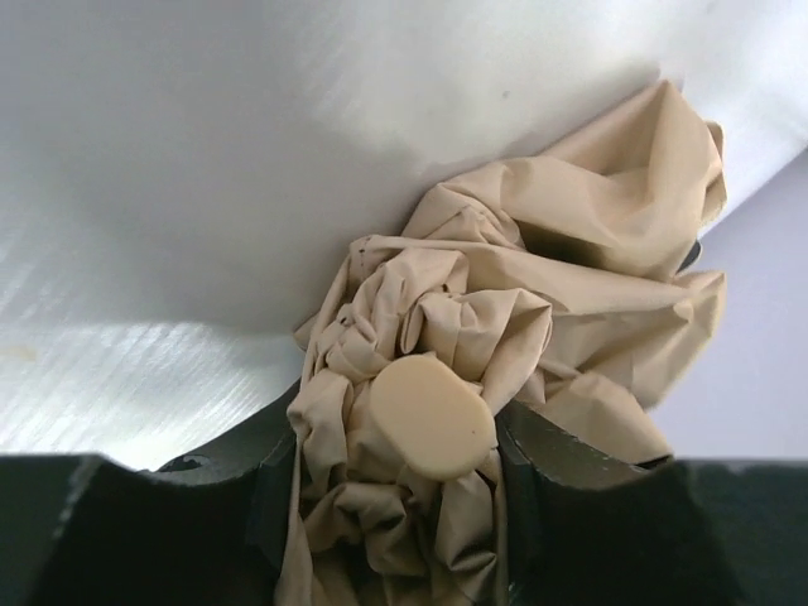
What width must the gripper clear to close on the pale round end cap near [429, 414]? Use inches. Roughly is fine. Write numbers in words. One inch.
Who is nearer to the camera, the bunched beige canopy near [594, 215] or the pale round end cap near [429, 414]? The pale round end cap.
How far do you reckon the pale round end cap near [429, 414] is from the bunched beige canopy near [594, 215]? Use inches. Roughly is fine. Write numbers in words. Three inches.
